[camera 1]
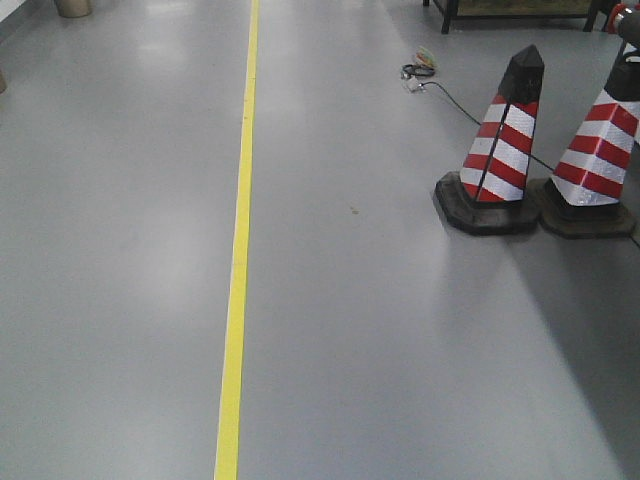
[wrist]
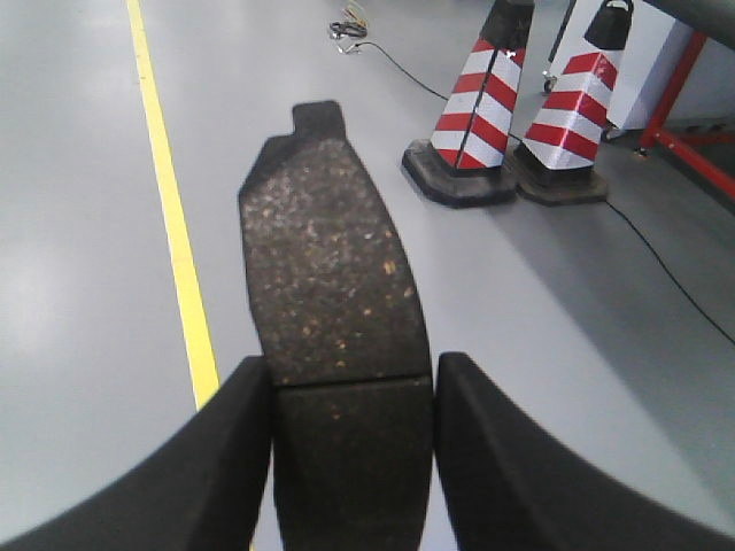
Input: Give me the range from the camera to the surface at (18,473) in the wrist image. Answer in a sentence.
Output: The camera depth at the surface at (18,473) in the wrist image is 1.05 m.
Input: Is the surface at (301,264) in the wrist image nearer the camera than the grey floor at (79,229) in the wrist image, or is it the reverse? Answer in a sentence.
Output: The surface at (301,264) in the wrist image and the grey floor at (79,229) in the wrist image differ in depth, and the closer of them is the surface at (301,264) in the wrist image.
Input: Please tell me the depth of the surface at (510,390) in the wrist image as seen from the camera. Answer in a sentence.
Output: The estimated depth of the surface at (510,390) in the wrist image from the camera is 1.35 m.
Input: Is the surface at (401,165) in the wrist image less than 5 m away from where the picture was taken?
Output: yes
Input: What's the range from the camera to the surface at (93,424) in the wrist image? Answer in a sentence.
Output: The surface at (93,424) in the wrist image appears at a camera distance of 1.14 m.
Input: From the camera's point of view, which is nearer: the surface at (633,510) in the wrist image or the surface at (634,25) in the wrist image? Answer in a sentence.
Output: Weighing the surface at (633,510) in the wrist image against the surface at (634,25) in the wrist image for camera distance, the nearer is the surface at (633,510) in the wrist image.
